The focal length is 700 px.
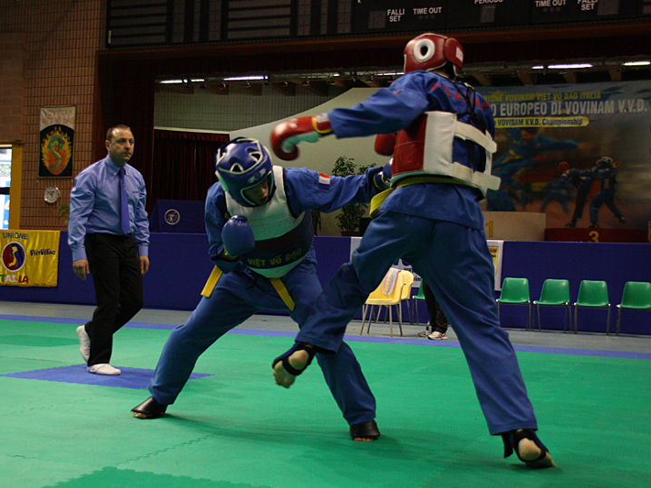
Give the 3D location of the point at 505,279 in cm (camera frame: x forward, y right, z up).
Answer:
(1022, 262, -52)

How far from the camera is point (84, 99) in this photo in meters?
14.9

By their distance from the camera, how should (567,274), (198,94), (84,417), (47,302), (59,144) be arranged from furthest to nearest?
1. (198,94)
2. (59,144)
3. (47,302)
4. (567,274)
5. (84,417)

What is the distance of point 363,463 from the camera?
295cm

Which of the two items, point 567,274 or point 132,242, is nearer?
point 132,242

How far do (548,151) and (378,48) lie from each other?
5.34m

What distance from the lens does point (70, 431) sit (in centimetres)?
339

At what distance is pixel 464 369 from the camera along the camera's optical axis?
5.99 m

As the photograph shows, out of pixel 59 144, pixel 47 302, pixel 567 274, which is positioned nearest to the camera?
pixel 567 274

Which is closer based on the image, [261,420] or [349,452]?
[349,452]

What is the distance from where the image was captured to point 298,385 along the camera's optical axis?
4932 millimetres

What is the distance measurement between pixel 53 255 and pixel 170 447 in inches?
404

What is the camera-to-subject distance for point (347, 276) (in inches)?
120

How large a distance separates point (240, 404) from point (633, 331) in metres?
7.69

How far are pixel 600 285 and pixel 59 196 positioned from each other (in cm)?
1099

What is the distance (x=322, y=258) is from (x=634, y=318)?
4702 mm

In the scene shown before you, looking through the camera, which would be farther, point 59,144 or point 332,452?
point 59,144

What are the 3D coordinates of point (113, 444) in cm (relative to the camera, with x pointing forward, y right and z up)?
(316, -96, -90)

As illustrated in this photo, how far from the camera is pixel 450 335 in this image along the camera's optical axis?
9233mm

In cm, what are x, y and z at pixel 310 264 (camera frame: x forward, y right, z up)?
(363, -8, -10)

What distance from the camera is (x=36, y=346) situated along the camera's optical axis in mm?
6746

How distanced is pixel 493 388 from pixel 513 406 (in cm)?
10

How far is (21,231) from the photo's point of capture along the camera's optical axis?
41.2 ft
